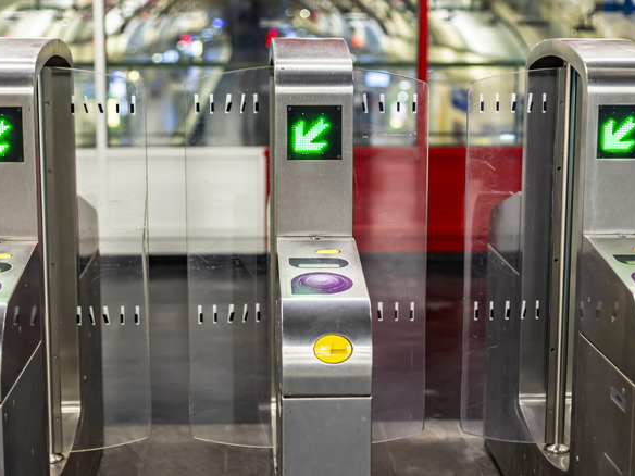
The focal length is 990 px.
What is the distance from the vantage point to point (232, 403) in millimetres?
3395

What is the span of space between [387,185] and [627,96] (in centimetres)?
87

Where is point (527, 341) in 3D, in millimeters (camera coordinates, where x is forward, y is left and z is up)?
(3435, -730, -361)

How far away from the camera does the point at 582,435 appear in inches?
119

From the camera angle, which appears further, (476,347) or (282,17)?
(282,17)

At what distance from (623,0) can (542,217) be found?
443 cm

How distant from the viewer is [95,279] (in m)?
3.40

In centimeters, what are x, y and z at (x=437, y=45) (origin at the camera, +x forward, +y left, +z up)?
(714, -87, 139)

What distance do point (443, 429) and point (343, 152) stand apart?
5.28 feet

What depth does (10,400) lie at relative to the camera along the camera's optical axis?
2607 mm

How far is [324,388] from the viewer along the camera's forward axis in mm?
2551

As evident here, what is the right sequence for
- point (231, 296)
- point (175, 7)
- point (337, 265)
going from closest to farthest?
point (337, 265) → point (231, 296) → point (175, 7)

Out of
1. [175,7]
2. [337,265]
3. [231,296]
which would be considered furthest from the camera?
[175,7]

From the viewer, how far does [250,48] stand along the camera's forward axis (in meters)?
7.07

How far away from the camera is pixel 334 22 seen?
7113 mm

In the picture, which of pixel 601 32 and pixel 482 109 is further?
pixel 601 32

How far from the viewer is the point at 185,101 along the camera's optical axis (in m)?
3.23

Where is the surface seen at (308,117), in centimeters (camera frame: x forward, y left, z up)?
(287, 3, 35)

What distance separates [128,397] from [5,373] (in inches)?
37.1

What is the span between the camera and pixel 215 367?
337 centimetres

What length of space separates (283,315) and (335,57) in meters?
0.83

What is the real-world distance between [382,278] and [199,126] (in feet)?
2.69

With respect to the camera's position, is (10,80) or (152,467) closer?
(10,80)
